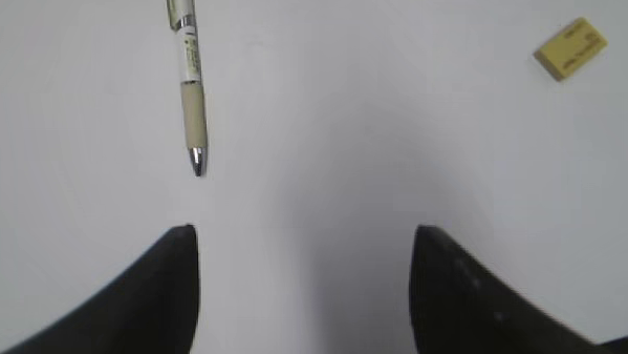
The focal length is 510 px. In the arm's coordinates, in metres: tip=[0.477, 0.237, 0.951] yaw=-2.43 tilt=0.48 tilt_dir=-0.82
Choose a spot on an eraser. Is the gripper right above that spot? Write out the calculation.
Eraser: pixel (570, 47)
Where the gripper would land: (305, 222)
Error right in the image ≈ 0.149 m
Error up in the image ≈ 0.099 m
Image right, in the arm's axes = (cos(yaw), sin(yaw)) = (cos(-2.43), sin(-2.43)) = (-0.757, -0.653)
Image up, in the arm's axes = (-sin(yaw), cos(yaw)) = (0.653, -0.757)
Move = error right × image right + error up × image up = 0.149 × (-0.757, -0.653) + 0.099 × (0.653, -0.757) = (-0.048, -0.172) m
Goal = tip + move = (0.477, 0.237) + (-0.048, -0.172) = (0.429, 0.065) m
Length of the move = √((-0.048)² + (-0.172)²) = 0.179 m
Lined up (within 0.02 m)? 0.179 ≥ 0.02, so no
